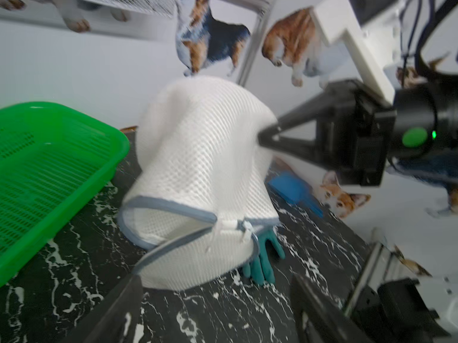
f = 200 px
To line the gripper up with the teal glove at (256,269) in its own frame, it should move 0.084 metres right and 0.278 metres down.
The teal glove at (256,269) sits 0.370 metres from the gripper's fingertips.
